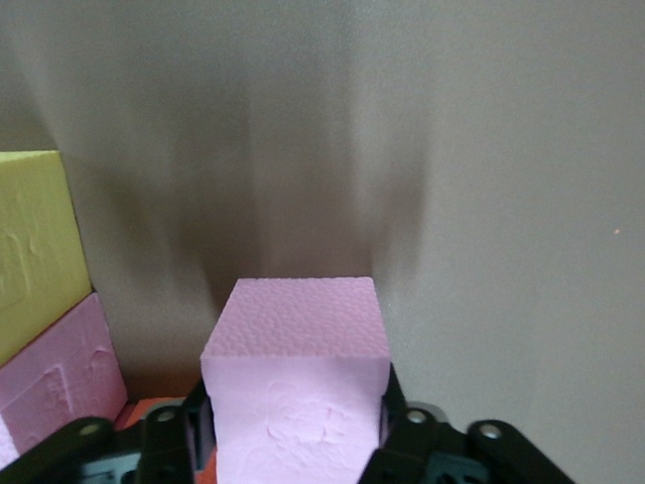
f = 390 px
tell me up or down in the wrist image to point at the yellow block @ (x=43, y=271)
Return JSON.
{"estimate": "up"}
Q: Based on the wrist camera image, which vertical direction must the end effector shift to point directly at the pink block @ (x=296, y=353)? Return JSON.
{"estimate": "up"}
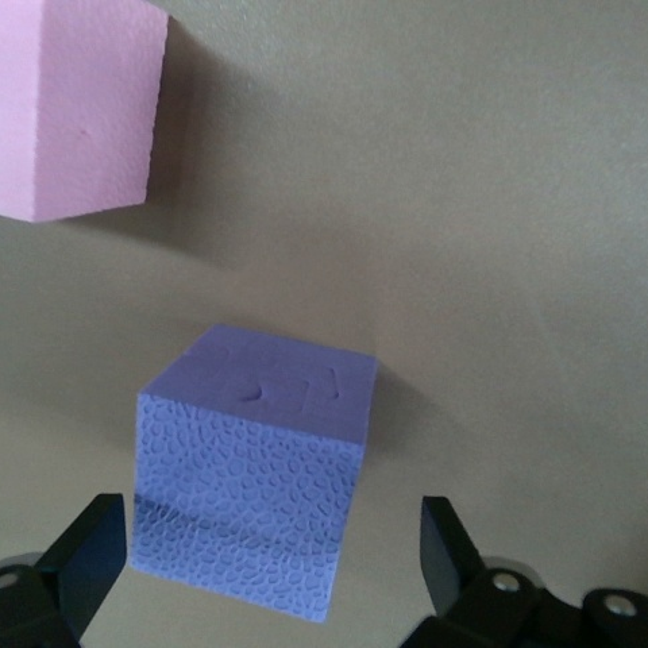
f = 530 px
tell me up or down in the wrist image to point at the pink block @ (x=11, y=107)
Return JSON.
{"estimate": "up"}
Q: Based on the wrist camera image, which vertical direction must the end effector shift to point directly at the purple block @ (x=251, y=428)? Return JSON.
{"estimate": "up"}
